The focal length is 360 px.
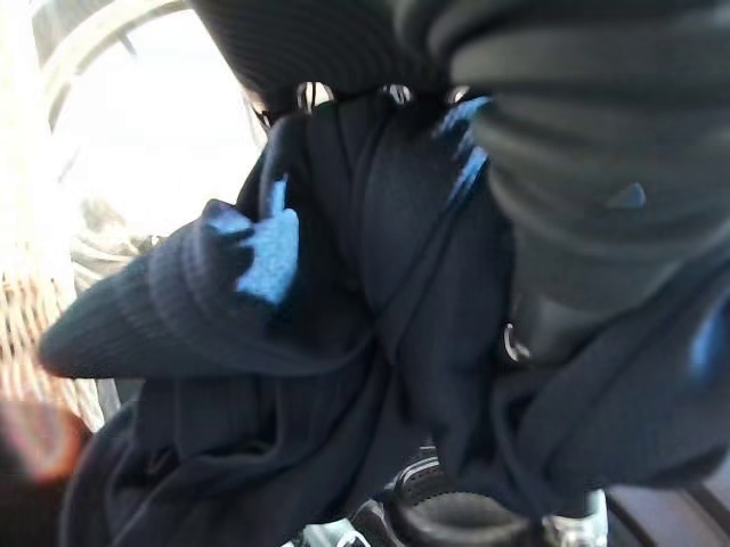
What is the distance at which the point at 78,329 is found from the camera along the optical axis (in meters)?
0.08

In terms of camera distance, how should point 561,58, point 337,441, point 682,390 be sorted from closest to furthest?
point 561,58, point 682,390, point 337,441

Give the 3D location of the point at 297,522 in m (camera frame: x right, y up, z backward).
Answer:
(-0.019, -0.058, -0.091)

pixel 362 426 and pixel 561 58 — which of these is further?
pixel 362 426

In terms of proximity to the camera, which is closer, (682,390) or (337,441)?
(682,390)

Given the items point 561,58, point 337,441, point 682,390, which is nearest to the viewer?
point 561,58

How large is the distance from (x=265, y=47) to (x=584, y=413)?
0.10 meters

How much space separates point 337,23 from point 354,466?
96 millimetres

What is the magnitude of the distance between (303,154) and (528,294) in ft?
0.19

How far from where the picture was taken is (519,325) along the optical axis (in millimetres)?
77

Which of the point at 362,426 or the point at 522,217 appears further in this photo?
the point at 362,426

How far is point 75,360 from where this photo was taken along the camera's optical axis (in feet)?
0.27

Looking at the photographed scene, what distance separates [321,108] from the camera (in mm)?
80

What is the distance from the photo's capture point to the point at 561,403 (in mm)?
75

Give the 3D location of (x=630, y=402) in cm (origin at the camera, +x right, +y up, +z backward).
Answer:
(5.0, -2.1, -6.9)

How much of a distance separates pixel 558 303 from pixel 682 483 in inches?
2.08

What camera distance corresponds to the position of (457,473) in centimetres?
8.8

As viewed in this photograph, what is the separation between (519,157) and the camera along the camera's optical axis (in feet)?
0.18

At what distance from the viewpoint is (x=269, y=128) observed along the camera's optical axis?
0.284ft

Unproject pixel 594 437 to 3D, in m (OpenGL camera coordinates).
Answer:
(0.047, -0.030, -0.075)

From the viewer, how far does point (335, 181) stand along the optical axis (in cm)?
7.9

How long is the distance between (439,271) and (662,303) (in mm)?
40
